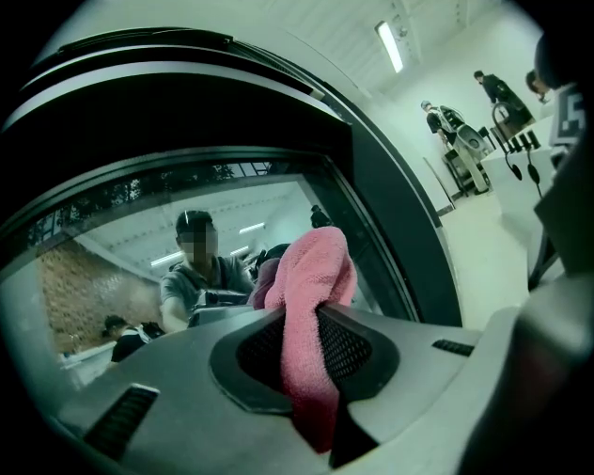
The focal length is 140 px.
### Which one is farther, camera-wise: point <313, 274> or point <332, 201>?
point <332, 201>

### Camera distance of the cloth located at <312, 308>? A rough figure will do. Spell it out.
nine centimetres

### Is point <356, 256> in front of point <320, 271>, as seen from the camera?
no

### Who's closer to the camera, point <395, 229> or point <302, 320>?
point <302, 320>

